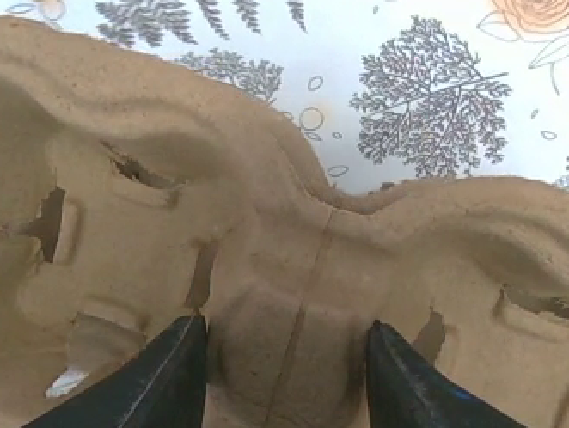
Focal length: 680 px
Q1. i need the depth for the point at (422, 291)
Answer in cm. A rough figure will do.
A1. 16 cm

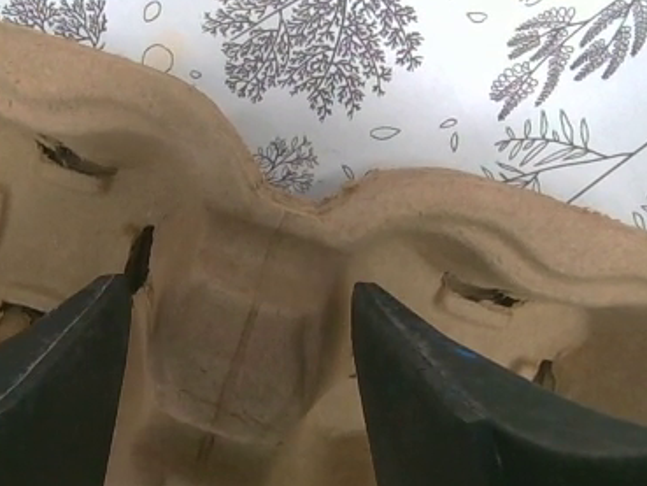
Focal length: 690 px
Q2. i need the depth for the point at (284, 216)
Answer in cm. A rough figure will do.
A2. 14 cm

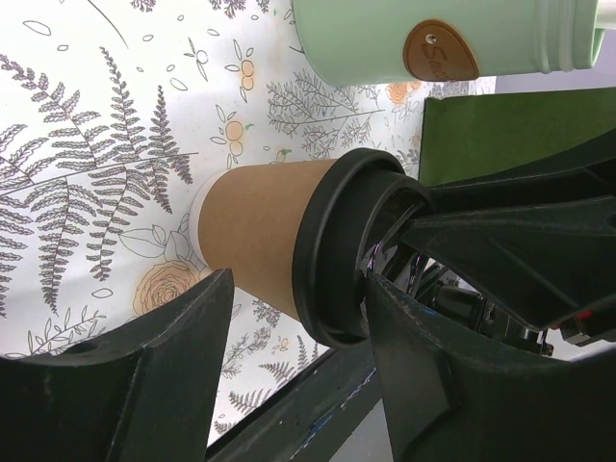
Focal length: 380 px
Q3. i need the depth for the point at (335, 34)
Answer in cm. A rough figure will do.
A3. 23 cm

